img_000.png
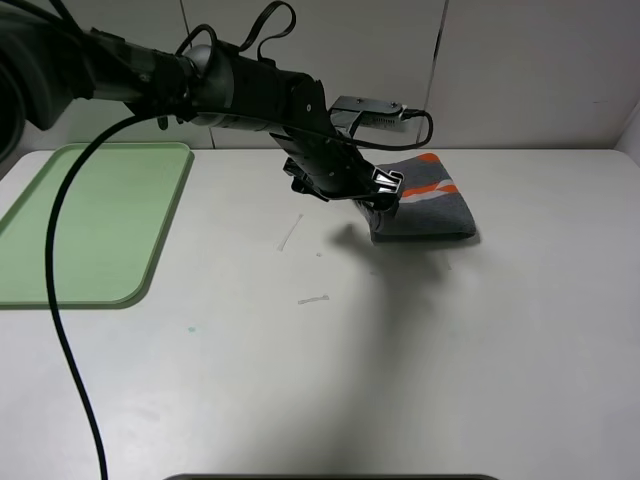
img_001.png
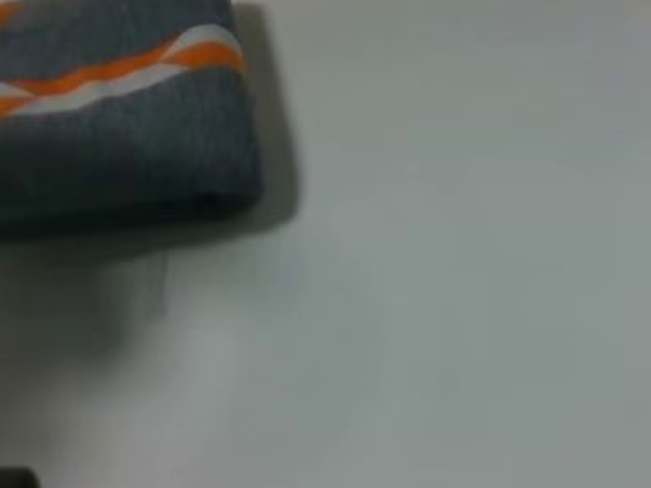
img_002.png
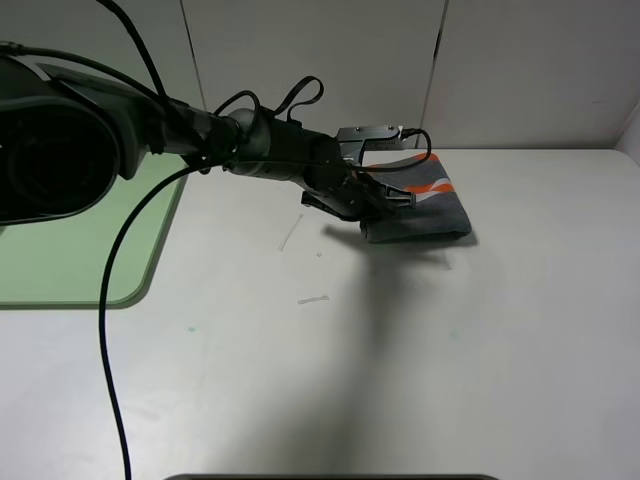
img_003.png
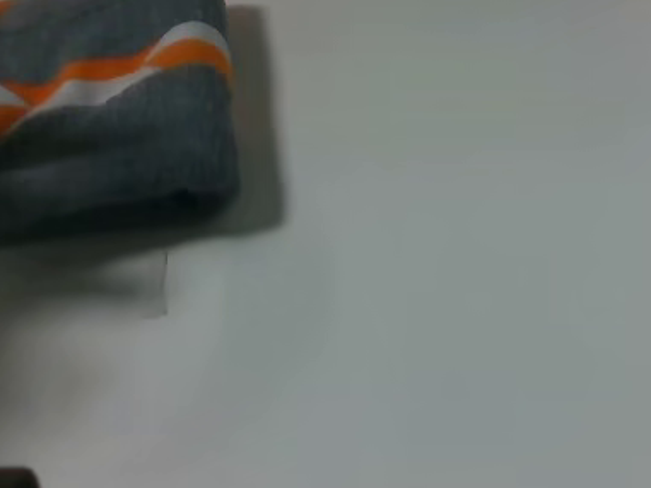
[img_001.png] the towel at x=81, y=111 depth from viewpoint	51.2 cm
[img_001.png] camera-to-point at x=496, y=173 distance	50.1 cm
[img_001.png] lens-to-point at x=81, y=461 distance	42.1 cm
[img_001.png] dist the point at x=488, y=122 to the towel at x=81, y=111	20.1 cm
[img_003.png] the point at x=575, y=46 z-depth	55.9 cm
